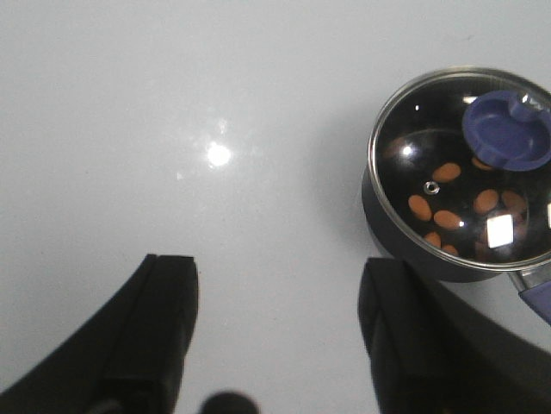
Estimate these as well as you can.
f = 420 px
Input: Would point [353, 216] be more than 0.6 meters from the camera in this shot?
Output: No
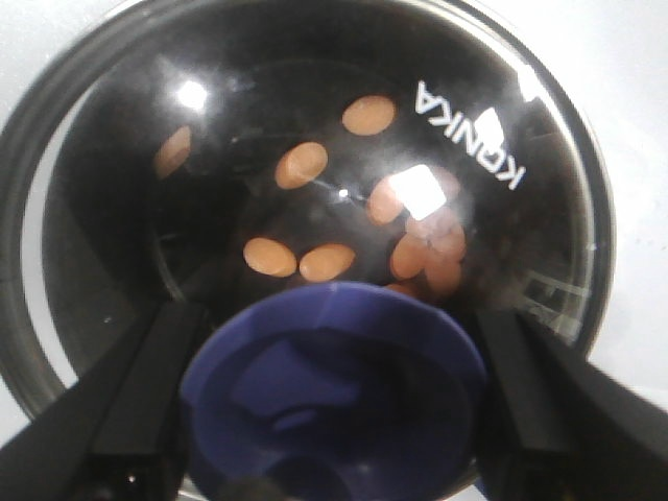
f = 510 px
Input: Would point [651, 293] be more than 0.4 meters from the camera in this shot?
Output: No
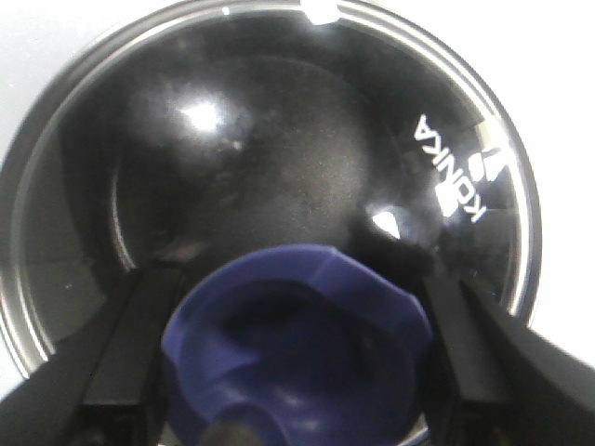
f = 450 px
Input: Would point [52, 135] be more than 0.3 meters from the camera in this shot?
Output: No
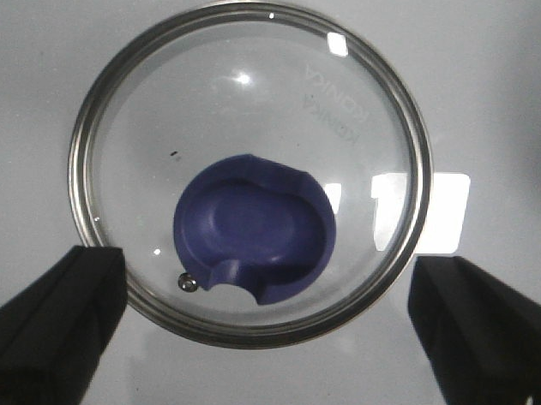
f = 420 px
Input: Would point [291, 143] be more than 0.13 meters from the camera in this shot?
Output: Yes
